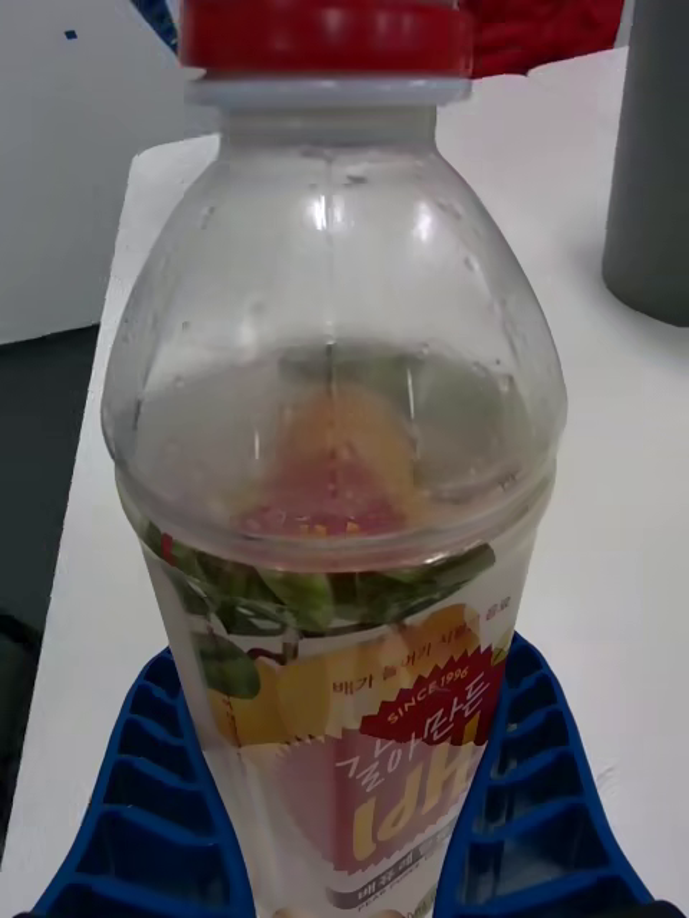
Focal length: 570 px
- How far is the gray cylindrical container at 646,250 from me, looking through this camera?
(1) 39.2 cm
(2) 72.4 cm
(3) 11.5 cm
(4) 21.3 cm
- 1
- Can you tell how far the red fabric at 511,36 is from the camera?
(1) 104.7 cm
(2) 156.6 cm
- 1
